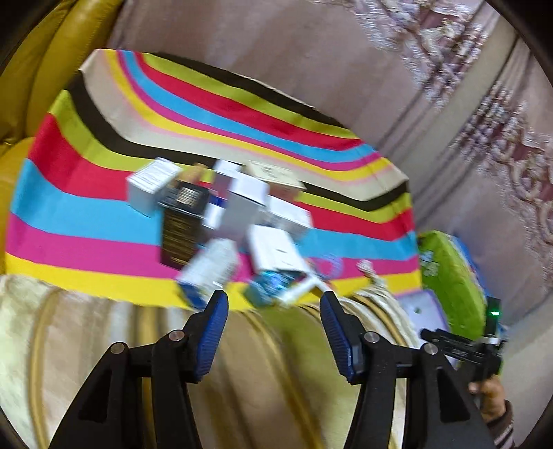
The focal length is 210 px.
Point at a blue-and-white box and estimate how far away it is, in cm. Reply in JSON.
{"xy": [204, 273], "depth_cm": 18.0}
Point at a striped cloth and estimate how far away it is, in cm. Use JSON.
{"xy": [104, 214], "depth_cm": 19.1}
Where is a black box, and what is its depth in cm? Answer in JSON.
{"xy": [180, 225], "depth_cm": 16.1}
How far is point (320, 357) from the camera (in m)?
0.14
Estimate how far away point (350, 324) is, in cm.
8.3
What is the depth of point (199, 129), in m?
0.42
